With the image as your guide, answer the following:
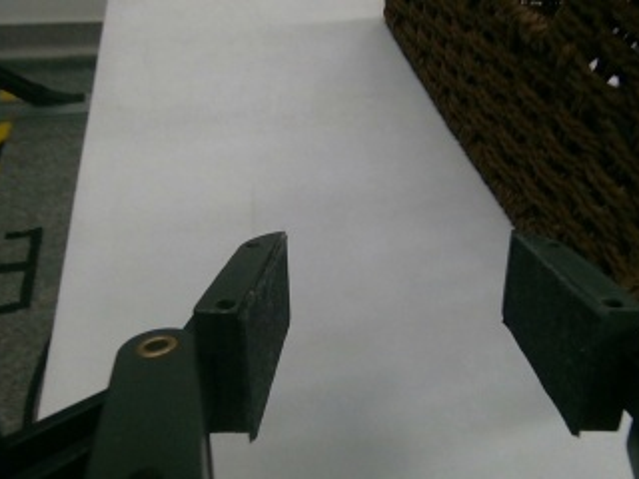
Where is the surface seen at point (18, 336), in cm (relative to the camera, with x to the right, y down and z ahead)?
(-40.8, 13.2, 62.1)

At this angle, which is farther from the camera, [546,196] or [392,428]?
[546,196]

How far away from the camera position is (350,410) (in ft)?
0.462

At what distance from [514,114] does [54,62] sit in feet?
3.580

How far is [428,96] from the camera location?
0.817ft

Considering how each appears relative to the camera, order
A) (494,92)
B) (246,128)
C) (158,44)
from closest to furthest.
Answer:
(494,92) < (246,128) < (158,44)

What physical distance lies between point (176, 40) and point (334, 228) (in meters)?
0.178

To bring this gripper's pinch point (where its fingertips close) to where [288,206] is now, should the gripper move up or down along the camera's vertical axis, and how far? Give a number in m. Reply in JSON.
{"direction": "up", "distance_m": 0.022}

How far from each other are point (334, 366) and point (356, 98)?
158mm

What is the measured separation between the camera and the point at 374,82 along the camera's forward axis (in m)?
0.257

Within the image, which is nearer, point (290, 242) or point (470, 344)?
point (470, 344)

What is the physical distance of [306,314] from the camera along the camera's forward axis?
163mm

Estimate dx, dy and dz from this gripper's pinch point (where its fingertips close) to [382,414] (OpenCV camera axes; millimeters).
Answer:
(2, 49, 28)

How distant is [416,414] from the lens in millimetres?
140

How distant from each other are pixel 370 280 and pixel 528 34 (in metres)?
0.113

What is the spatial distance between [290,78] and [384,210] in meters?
0.113

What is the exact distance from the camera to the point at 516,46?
171 mm

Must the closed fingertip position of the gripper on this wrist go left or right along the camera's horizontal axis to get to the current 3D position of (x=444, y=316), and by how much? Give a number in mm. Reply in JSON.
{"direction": "right", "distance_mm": 29}

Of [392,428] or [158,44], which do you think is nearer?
[392,428]

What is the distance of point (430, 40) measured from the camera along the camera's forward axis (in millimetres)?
233

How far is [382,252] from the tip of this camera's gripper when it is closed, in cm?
6.8

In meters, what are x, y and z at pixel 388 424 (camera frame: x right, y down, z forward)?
(0.022, 0.060, 0.138)

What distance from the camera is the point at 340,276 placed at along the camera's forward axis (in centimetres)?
17.3

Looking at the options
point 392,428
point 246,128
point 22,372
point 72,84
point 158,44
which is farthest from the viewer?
point 72,84

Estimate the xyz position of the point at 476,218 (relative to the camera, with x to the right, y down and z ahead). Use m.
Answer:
(0.072, -0.010, 0.193)

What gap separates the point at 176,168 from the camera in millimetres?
209

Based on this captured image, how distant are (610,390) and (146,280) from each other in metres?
0.154
